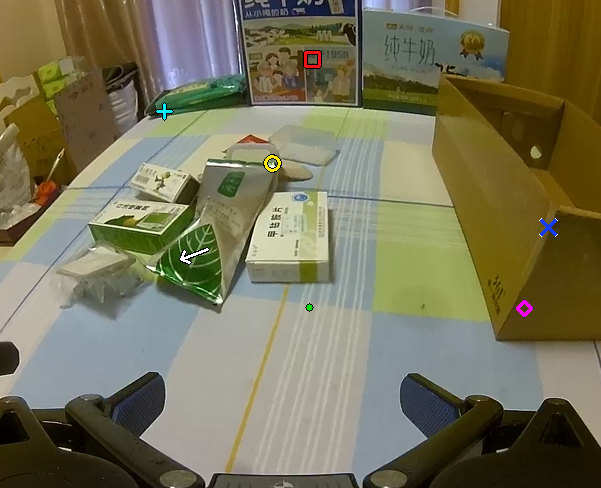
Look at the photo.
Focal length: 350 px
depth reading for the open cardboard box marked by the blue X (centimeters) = 18.7
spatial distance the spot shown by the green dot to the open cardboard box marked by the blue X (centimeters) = 19.6
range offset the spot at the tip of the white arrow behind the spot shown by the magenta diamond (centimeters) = 7.7
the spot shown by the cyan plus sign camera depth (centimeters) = 69.7
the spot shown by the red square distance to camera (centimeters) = 61.8
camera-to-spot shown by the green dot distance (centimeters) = 29.7
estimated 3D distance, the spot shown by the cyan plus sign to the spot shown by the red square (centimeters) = 32.3
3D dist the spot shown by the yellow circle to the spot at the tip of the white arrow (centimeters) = 17.1
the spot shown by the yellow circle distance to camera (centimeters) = 41.9
